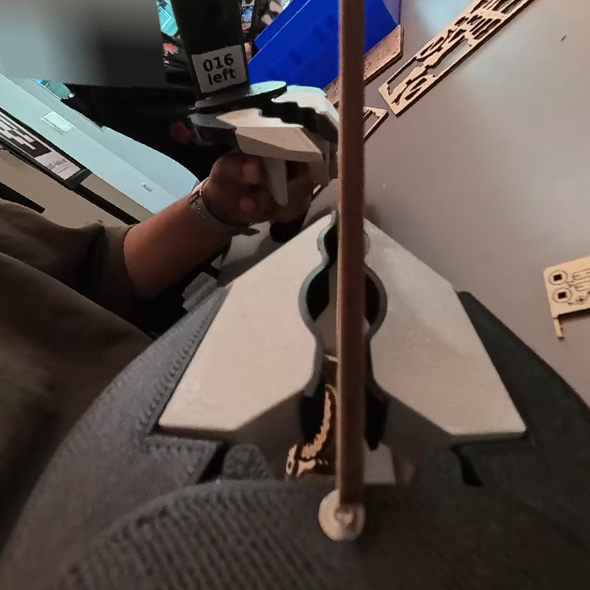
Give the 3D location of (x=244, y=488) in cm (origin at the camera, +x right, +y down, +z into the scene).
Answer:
(-0.6, 2.6, 5.8)

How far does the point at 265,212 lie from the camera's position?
1.024 feet

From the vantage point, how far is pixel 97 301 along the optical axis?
0.417m

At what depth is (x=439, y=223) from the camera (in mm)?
224

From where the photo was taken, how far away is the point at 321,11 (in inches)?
17.73

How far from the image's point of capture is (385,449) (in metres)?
0.179

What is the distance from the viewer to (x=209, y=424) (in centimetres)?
7.0

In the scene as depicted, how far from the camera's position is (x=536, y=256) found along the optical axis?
16.4cm

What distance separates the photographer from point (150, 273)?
42.1cm

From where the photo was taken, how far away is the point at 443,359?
0.075m
